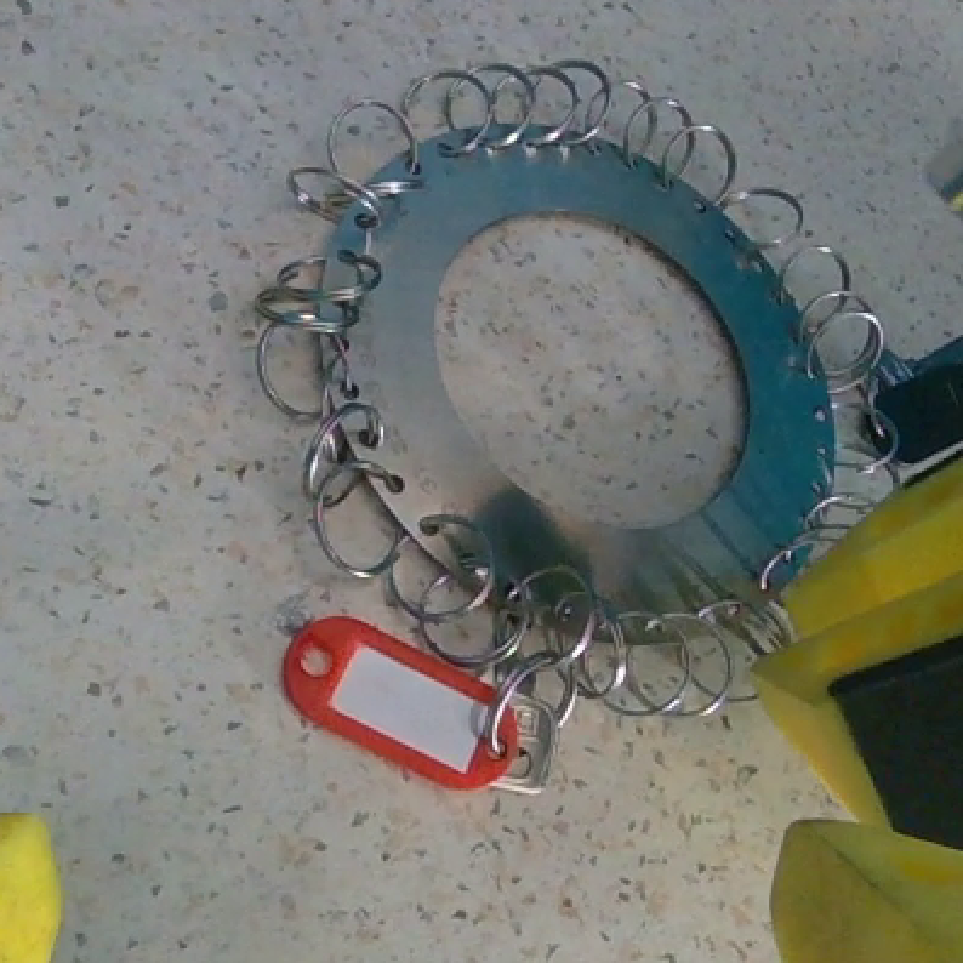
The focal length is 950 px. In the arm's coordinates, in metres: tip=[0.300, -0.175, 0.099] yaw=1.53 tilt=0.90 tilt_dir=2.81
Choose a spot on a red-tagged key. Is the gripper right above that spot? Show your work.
Red-tagged key: pixel (396, 704)
Spot straight below the gripper: (248, 877)
Error right in the image ≈ 0.027 m
Error up in the image ≈ 0.032 m
Image right, in the arm's axes = (cos(yaw), sin(yaw)) = (cos(1.53), sin(1.53)) = (0.041, 0.999)
Image up, in the arm's axes = (-sin(yaw), cos(yaw)) = (-0.999, 0.041)
Move = error right × image right + error up × image up = 0.027 × (0.041, 0.999) + 0.032 × (-0.999, 0.041) = (-0.031, 0.028) m
Target = tip + move = (0.300, -0.175) + (-0.031, 0.028) = (0.269, -0.147) m
Distance to move = √((-0.031)² + 0.028²) = 0.042 m
Lined up (within 0.02 m)? 0.042 ≥ 0.02, so no
